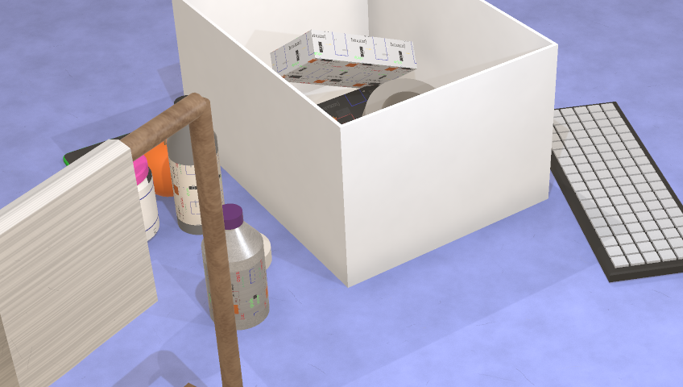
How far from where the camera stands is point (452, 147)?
1.48 metres

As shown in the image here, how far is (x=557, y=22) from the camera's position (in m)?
2.00

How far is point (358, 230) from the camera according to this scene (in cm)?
146.3

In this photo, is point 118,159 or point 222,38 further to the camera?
point 222,38

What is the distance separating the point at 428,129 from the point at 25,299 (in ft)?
1.95

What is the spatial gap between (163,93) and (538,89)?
1.983ft

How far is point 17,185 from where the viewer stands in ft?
5.57

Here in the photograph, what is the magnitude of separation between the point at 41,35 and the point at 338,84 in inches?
22.28

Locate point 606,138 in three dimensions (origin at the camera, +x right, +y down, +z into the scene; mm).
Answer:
(348, -73, 1705)

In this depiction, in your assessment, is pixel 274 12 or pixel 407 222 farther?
pixel 274 12

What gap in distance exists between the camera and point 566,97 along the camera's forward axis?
1.82 meters

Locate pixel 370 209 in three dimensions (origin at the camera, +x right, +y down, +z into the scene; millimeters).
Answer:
(32, 18, 1458)

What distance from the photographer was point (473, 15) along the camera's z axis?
1620mm

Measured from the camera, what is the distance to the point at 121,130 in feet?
5.90

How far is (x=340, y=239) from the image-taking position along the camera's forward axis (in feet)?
4.83

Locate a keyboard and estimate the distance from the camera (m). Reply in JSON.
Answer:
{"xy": [617, 193], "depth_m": 1.602}

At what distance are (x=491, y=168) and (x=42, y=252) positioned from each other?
0.69 m
